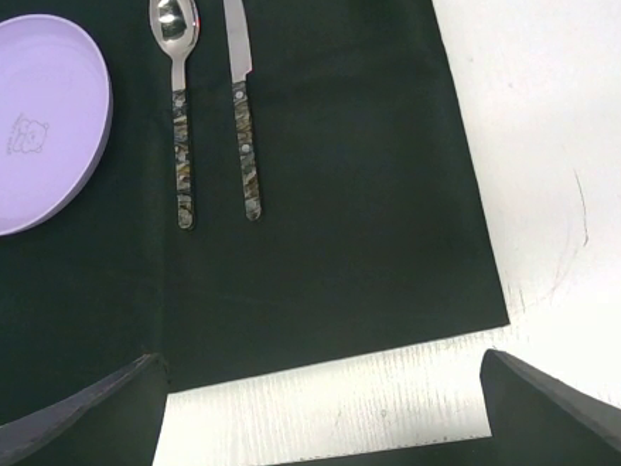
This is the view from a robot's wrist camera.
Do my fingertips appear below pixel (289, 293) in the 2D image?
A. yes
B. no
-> A. yes
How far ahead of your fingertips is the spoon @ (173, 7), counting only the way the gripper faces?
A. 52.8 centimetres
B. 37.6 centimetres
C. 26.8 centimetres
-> B. 37.6 centimetres
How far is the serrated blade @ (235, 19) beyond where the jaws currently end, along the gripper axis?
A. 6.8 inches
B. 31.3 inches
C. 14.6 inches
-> C. 14.6 inches
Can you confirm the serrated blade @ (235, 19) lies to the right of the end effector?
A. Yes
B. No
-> B. No
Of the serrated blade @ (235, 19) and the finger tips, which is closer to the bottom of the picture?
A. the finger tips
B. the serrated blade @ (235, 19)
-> A. the finger tips
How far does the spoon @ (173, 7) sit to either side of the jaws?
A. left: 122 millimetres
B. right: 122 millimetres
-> A. left: 122 millimetres
